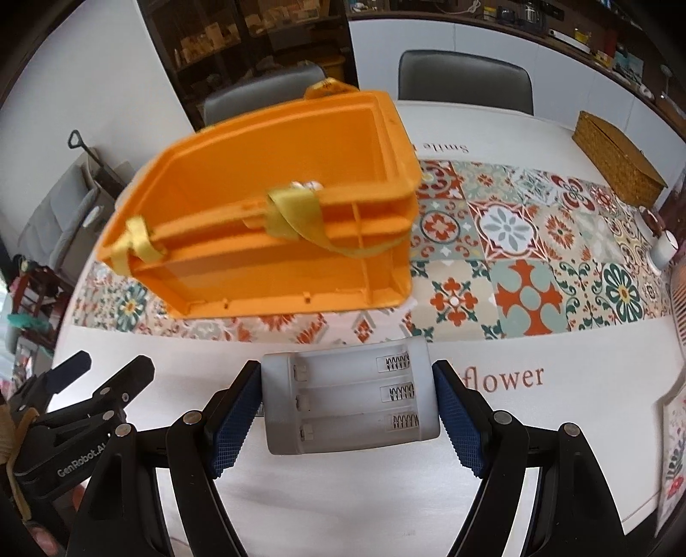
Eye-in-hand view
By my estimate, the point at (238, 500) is 183 millimeters from the camera.
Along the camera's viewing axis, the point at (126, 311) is 318 millimeters out.
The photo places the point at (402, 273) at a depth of 247 millimeters.
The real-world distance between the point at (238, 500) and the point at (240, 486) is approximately 16 millimeters.
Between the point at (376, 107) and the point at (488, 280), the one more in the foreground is the point at (376, 107).
